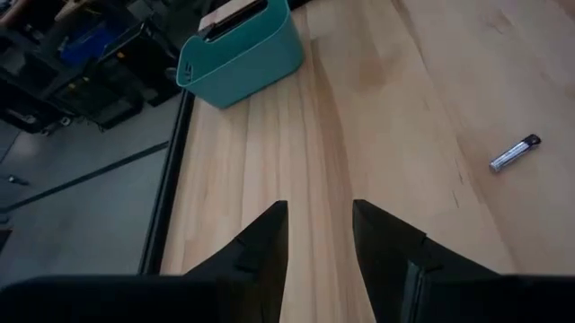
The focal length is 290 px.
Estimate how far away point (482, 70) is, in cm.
30.4
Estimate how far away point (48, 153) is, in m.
3.107
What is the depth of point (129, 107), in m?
2.505
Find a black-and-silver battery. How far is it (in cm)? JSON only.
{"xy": [530, 143], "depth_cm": 24.3}
